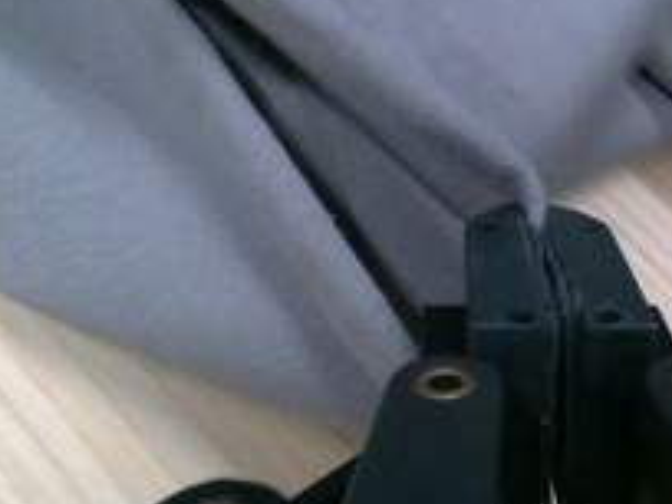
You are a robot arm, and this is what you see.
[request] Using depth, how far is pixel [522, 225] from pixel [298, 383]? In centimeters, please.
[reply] about 4.0 centimetres
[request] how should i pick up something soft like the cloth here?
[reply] pinch a raised fold and lift gently
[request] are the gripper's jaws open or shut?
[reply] they're shut, or very nearly.
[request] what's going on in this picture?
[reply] a black robot gripper is pinching a piece of grey fabric that's lying on a light wooden surface.
